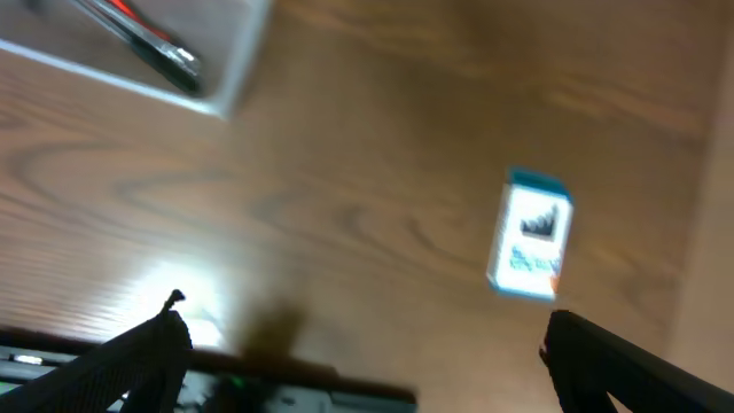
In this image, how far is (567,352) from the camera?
8.4 centimetres

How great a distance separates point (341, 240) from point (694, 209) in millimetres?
494

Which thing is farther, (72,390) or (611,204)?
(611,204)

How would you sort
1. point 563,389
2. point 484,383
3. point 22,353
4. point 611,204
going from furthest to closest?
point 611,204, point 484,383, point 22,353, point 563,389

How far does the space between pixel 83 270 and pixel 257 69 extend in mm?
273

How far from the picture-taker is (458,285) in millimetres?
447

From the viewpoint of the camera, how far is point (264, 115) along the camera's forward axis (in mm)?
403

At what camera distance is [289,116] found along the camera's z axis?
1.339ft

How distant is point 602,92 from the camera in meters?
0.482

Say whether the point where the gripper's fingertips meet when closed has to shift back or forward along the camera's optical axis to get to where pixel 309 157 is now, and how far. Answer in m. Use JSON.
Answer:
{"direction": "forward", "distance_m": 0.318}

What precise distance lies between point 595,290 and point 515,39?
33.8 cm

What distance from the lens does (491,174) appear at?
0.454m

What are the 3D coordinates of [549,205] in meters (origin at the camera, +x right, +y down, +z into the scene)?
(0.223, 0.001, 0.445)

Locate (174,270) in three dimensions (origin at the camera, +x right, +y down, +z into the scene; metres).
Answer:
(-0.198, 0.068, 0.388)

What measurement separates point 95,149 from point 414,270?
14.24 inches

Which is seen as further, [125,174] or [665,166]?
[665,166]

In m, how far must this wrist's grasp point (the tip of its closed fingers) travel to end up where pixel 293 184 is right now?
0.329

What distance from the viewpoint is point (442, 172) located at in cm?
44.1

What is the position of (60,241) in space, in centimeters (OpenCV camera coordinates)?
(-30.3, 3.7, 36.8)

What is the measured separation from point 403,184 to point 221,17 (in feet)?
0.871

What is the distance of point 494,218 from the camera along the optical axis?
0.455 meters

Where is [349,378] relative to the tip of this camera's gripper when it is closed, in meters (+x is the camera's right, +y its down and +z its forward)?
(-0.016, 0.163, 0.329)

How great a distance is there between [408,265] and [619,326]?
12.10 inches

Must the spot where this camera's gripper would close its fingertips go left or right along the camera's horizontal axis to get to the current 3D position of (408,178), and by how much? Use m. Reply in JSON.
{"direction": "right", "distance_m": 0.053}

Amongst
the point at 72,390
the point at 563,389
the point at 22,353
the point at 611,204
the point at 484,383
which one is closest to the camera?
the point at 72,390

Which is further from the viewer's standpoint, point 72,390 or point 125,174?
point 125,174

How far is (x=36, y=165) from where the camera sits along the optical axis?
36.3 centimetres
